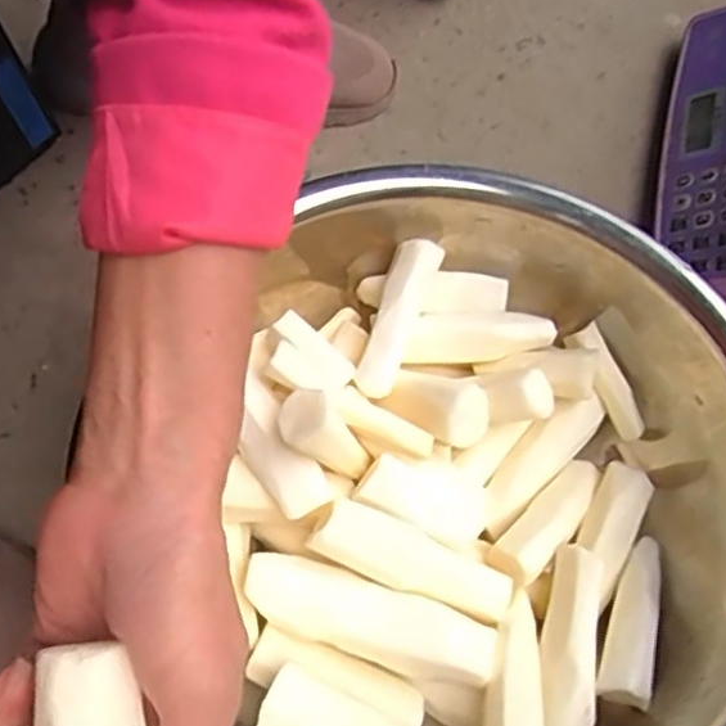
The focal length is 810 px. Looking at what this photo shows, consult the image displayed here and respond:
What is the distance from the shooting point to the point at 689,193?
538 millimetres

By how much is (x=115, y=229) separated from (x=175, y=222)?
2.3 centimetres

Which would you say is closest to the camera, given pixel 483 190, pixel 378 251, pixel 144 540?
pixel 144 540

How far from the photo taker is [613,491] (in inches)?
18.36

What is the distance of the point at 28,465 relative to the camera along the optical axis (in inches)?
19.88

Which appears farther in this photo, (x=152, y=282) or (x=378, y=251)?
(x=378, y=251)

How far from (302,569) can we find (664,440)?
0.742ft

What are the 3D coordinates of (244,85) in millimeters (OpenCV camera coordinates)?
(-41, -96, 278)

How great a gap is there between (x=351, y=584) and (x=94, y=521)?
0.183m

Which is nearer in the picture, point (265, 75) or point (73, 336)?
point (265, 75)

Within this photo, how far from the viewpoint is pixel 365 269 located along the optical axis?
1.674 feet

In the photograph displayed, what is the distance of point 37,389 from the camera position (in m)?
0.524

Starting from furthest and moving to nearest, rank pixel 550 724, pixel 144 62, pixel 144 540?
pixel 550 724 → pixel 144 62 → pixel 144 540

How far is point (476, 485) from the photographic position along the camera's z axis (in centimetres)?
46.6

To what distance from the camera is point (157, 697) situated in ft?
0.812

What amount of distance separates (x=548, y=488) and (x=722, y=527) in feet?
0.310

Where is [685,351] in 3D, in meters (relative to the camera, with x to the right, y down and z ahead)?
(0.179, -0.007, 0.442)

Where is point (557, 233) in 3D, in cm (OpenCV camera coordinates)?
(11.3, -7.6, 46.4)

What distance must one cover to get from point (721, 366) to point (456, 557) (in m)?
0.174

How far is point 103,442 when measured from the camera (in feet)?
0.882

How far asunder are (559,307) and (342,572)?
0.222 meters

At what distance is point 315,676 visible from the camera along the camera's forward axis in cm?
39.9

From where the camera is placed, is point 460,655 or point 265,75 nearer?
point 265,75
